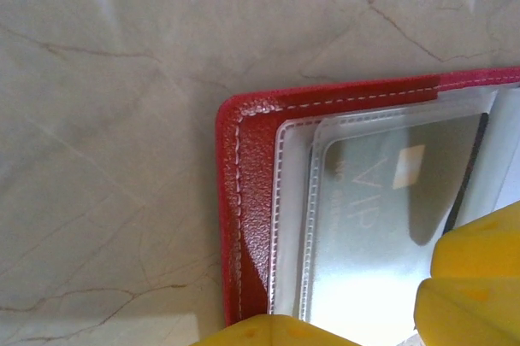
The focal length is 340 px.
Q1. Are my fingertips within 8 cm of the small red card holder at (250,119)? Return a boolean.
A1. true

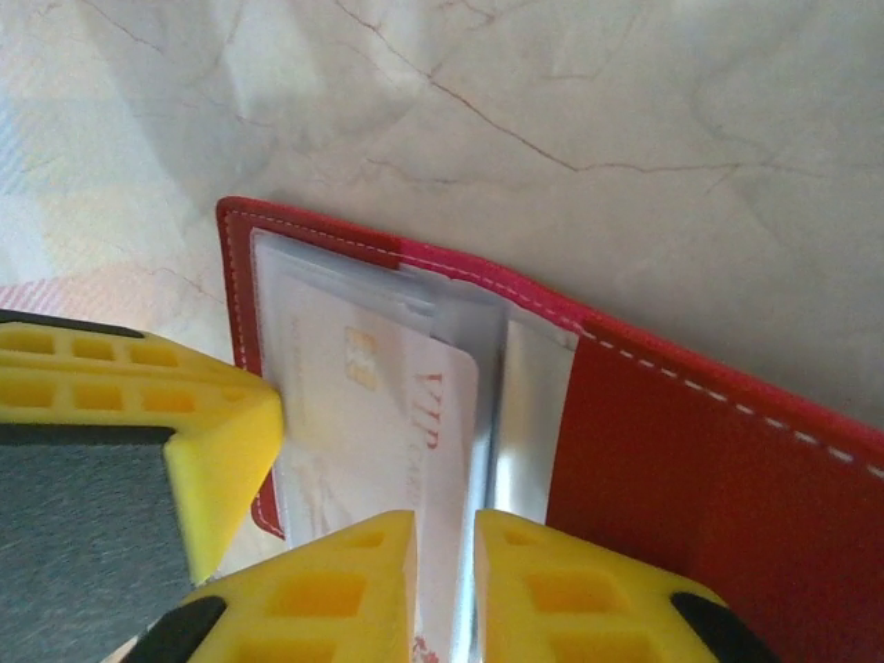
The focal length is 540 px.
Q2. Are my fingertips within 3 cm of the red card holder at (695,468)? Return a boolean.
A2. false

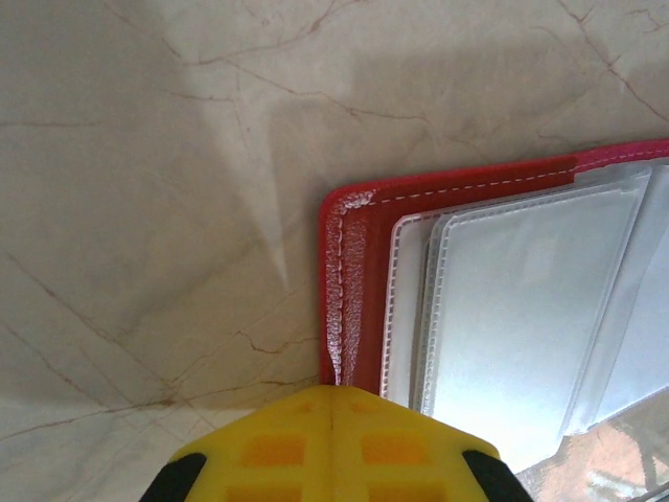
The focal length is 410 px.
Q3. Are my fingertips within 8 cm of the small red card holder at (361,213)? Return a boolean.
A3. true

